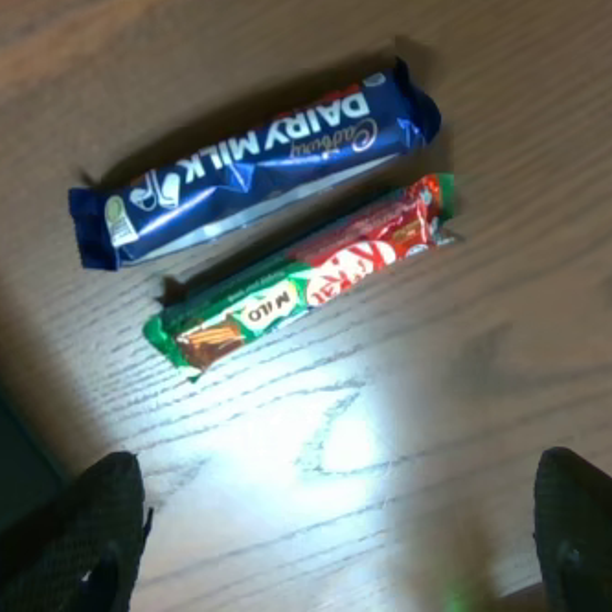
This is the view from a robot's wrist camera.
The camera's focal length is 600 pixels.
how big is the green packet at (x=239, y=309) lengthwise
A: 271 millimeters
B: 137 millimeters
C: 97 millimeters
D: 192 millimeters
B
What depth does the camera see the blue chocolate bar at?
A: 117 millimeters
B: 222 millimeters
B
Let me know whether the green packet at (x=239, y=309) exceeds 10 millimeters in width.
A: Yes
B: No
A
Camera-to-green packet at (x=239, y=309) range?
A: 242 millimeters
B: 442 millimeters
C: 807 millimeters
A
